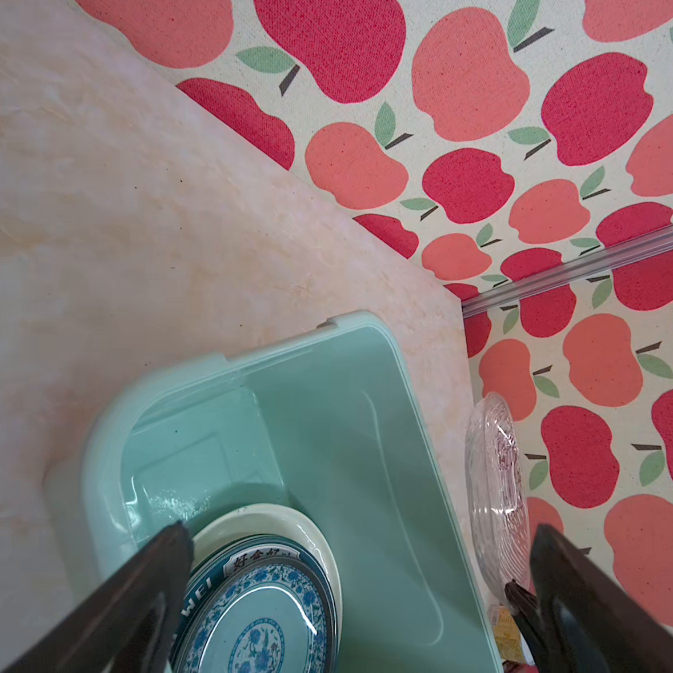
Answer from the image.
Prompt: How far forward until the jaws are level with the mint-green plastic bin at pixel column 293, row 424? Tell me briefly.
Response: 0.265 meters ahead.

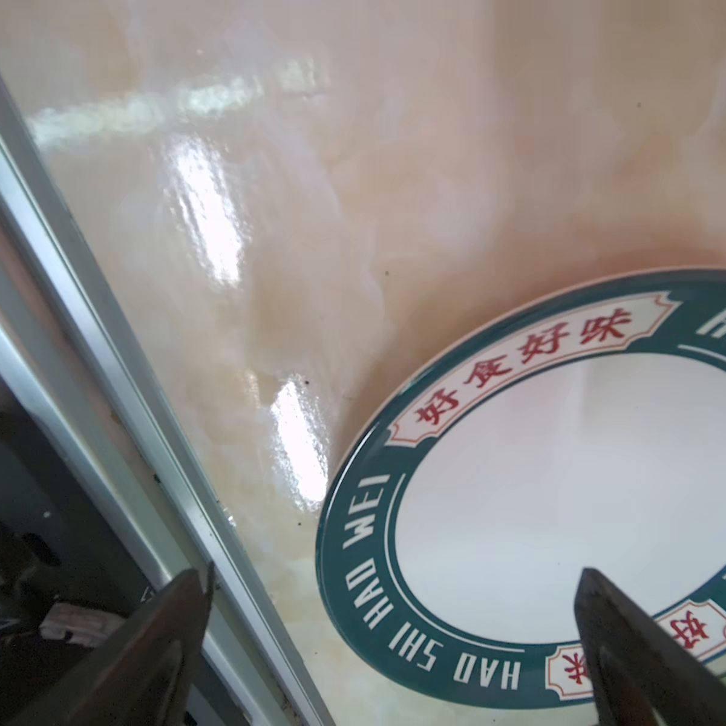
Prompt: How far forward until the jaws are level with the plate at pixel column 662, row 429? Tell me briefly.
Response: 0.041 meters ahead.

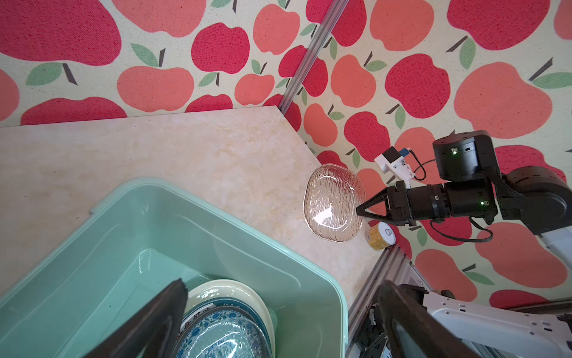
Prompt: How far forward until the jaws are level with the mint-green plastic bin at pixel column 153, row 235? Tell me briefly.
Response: 0.211 meters ahead.

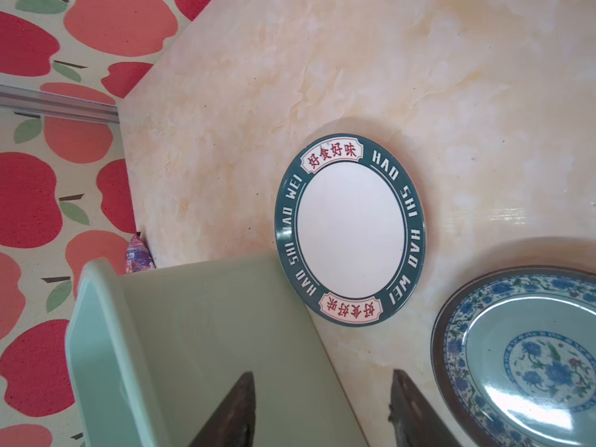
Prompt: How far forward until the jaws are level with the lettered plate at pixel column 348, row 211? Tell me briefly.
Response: 0.205 meters ahead.

